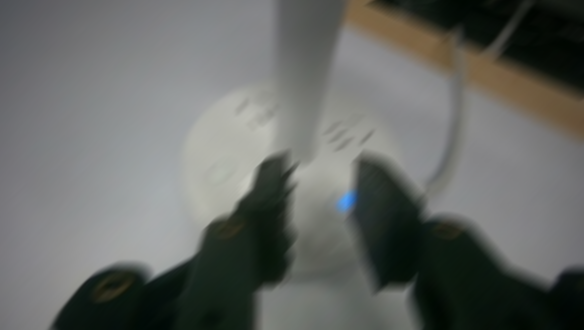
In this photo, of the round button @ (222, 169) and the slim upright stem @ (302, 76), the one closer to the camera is the slim upright stem.
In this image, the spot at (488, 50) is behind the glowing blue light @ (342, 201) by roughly 1219 mm.
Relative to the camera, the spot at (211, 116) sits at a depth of 167 mm.
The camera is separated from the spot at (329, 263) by 134 mm.
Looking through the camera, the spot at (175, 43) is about 251 mm away.
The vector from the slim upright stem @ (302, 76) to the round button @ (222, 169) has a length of 65 mm.
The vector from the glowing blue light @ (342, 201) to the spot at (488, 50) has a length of 1596 mm.
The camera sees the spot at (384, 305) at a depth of 144 mm.
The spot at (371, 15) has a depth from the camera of 337 mm.
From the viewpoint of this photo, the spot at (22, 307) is 133 mm away.
